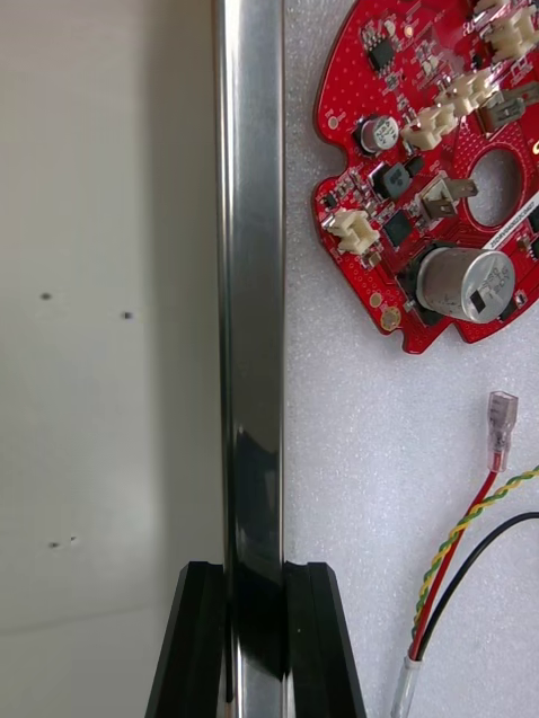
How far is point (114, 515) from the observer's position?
0.389 ft

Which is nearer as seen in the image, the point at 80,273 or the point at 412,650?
the point at 80,273

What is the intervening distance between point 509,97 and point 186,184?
0.094m

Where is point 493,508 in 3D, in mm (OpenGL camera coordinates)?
(77, -52, -155)

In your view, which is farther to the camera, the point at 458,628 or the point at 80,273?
the point at 458,628

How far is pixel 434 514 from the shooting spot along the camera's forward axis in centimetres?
14.8

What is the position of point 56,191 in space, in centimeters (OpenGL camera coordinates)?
(-4.9, 3.9, -10.0)

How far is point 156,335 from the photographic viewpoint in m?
0.112

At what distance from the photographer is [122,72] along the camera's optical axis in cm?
9.9

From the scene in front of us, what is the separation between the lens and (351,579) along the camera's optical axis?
14.4 centimetres

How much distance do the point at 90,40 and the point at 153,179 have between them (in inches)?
1.23

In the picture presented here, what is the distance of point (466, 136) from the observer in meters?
0.124

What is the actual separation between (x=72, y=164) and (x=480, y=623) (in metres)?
0.200

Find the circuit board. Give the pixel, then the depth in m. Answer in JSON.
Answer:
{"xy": [439, 168], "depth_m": 0.124}

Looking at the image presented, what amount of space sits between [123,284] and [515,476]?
5.62 inches

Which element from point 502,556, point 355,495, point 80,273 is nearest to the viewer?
point 80,273

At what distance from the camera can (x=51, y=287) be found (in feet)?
0.340

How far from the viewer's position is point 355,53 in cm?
11.1

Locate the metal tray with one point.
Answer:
(249,282)
